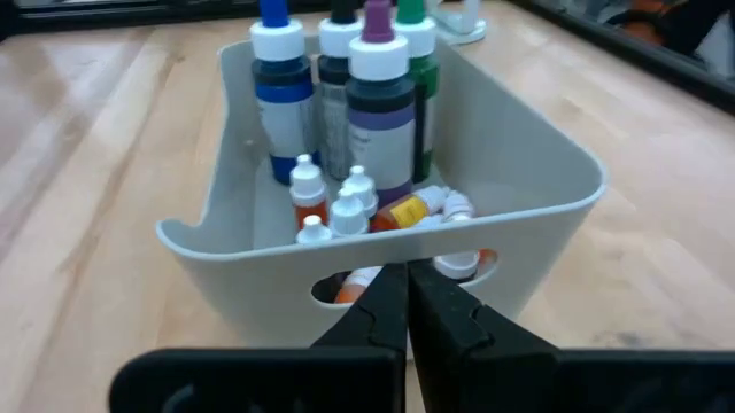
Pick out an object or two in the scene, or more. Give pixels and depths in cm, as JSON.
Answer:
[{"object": "food coloring bottles", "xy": [378, 102], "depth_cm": 17.3}]

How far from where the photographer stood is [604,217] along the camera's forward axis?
228 mm

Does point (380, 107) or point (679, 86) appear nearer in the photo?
point (380, 107)

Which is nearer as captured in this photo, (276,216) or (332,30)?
(332,30)

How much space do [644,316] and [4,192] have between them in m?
0.401

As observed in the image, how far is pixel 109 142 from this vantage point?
307mm

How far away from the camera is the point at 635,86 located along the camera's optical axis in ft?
1.189

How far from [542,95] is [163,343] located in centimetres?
35.9

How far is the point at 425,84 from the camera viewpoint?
19.6cm

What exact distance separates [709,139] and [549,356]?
36.2 cm

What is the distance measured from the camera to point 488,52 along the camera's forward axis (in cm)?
43.9

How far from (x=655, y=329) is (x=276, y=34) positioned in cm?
22.9

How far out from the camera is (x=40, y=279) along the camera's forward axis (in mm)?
202

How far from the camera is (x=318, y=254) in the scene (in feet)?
0.313

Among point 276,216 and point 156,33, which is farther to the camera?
point 156,33

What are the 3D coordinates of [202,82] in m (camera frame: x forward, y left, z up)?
(0.393, 0.176, 0.134)

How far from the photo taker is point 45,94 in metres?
0.376

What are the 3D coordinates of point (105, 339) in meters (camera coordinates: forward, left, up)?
(0.174, 0.125, -0.062)
